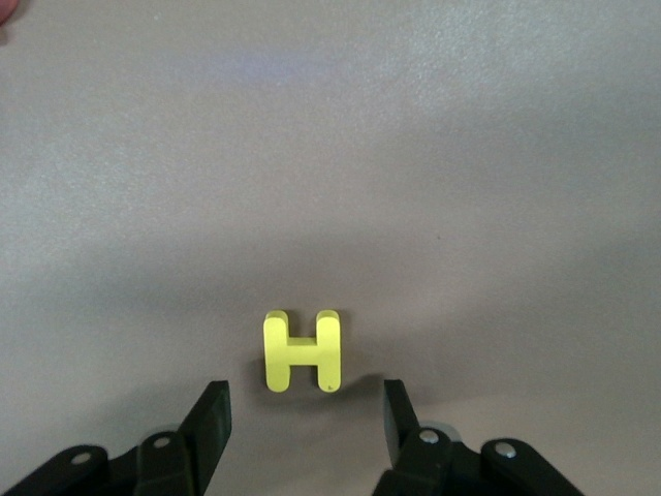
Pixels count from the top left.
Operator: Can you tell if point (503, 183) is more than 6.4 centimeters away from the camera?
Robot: Yep
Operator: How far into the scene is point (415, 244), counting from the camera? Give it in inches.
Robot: Around 6.1 inches
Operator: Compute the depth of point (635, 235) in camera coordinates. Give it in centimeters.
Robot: Around 15.2 centimeters
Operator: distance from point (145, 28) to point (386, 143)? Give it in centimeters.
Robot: Around 9.5 centimeters
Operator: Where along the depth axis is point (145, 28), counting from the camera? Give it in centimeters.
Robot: Around 14.0 centimeters
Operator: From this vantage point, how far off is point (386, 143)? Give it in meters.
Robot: Around 0.147 meters
